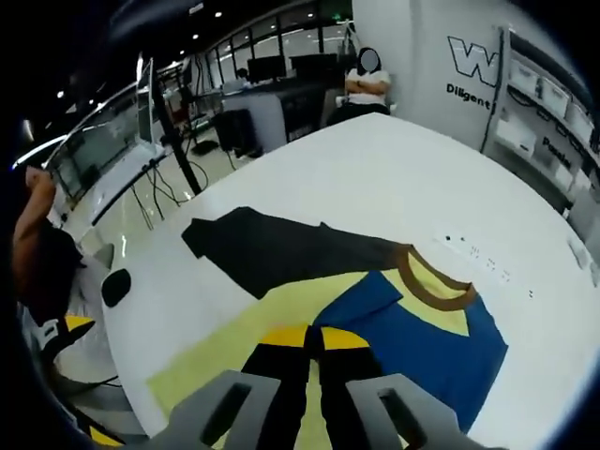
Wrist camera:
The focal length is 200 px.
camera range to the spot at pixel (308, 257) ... 28cm.
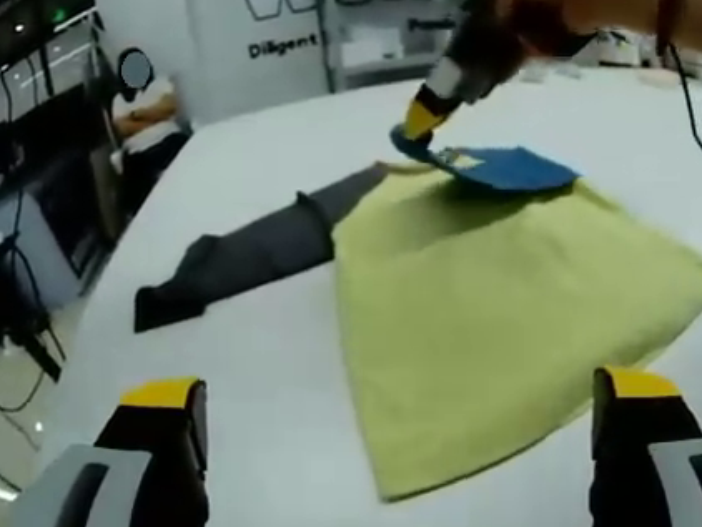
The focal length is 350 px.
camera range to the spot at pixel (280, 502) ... 18cm.
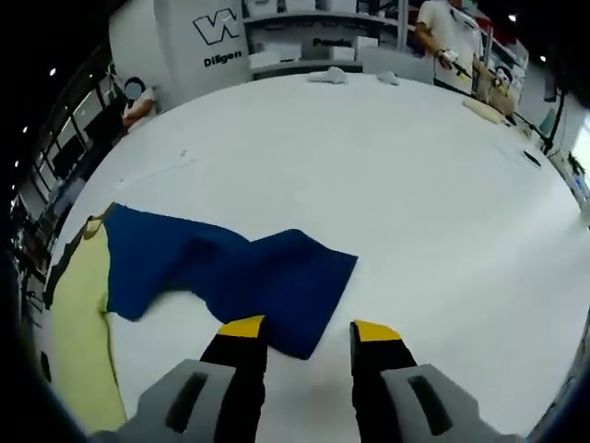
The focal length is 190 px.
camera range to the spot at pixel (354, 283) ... 14cm.
